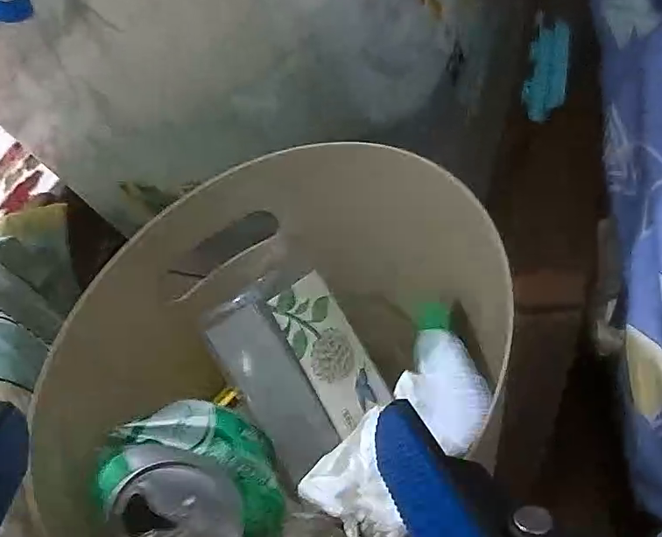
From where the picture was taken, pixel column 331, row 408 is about 25.0 centimeters away.
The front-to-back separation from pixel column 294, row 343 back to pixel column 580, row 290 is 12.9 centimeters.
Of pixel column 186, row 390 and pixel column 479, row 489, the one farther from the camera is pixel column 186, row 390.
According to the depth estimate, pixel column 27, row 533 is 17.1 centimeters from the camera.
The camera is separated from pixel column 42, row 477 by 19.7 centimeters.
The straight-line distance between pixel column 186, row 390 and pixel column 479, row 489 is 24.6 centimeters.
